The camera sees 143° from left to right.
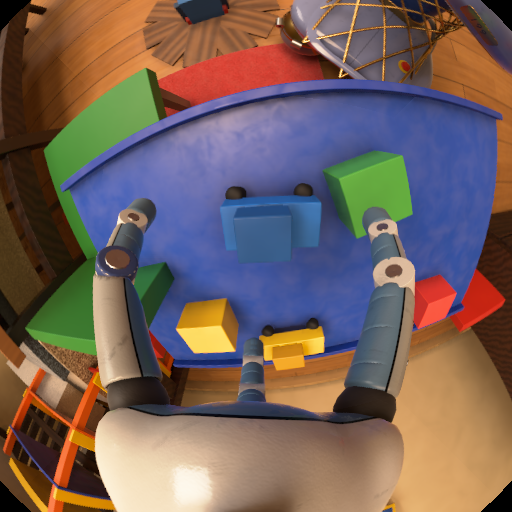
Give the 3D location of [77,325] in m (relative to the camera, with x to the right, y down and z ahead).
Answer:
(-0.288, 0.112, 0.229)

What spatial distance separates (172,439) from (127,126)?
0.532 m

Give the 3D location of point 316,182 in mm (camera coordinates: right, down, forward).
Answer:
(84, -102, 264)

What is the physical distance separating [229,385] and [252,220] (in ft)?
6.143

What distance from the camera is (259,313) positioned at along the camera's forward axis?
39.8 centimetres

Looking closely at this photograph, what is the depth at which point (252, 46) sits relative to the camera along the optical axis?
18.26 inches

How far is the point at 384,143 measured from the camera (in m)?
0.224

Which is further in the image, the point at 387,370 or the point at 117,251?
the point at 117,251

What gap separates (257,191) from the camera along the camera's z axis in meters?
0.275

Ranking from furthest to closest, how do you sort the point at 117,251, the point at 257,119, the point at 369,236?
1. the point at 257,119
2. the point at 369,236
3. the point at 117,251

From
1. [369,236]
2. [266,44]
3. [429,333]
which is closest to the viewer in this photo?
[369,236]

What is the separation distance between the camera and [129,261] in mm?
69

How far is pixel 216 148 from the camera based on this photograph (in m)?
0.245

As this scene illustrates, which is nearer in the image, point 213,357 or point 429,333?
point 213,357

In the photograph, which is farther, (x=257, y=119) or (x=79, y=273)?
(x=79, y=273)

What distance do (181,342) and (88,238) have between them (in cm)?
43.3

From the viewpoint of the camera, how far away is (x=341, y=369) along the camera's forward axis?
1484mm

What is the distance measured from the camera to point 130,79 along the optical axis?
27.5 centimetres

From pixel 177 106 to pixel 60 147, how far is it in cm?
39.2

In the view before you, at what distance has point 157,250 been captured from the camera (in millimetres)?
330

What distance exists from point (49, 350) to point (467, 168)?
1.231 metres

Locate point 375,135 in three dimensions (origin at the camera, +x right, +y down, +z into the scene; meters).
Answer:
(0.169, -0.170, 0.220)

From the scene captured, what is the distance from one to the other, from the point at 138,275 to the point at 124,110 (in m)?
0.377
